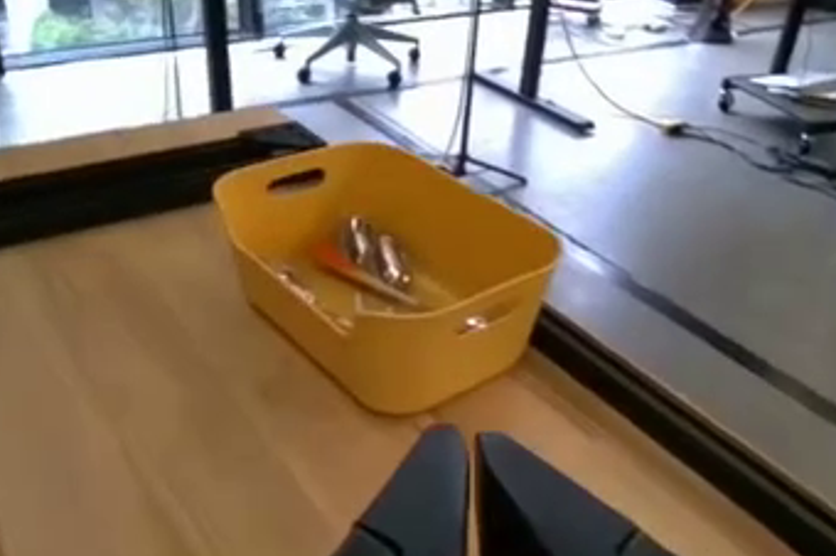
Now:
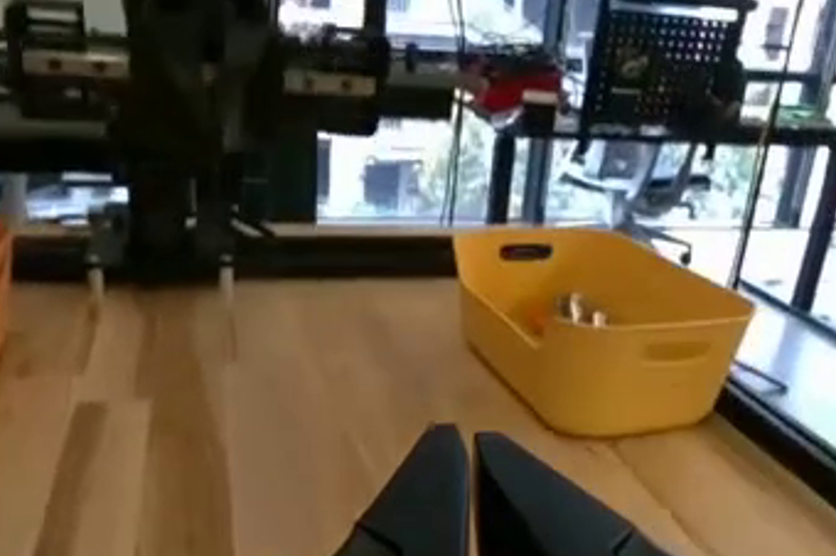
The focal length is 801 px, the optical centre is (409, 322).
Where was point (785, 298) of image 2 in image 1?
[513, 87]
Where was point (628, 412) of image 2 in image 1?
[449, 380]
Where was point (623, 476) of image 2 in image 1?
hidden
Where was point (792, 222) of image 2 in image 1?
[509, 4]
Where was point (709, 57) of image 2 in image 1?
out of view
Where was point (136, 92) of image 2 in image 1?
moved
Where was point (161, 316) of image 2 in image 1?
out of view
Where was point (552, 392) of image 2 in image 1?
[367, 376]
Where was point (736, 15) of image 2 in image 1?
out of view
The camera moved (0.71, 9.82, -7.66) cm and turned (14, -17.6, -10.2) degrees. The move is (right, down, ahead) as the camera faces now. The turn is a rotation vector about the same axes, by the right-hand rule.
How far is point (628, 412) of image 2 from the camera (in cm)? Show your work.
Match in image 1: (449, 380)
Lens distortion: small
Without the rotation = (449, 380) rotated by (-14, 17.6, 10.2) degrees = (685, 627)
Shift in y = 627 - 412 = 215 px
Pixels from centre = 627 - 322 = 305 px
Depth = (focal length * move down - pixels from centre * move ahead) / shift = (801 * 9.82 - 305 * (-7.66)) / 215 = (7865.82 - (-2336.3)) / 215 = 10202.12 / 215 = 47.5 cm
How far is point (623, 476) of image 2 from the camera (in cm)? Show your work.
Match in image 1: hidden, so can't triangulate
Depth by eye: about 45.1 cm
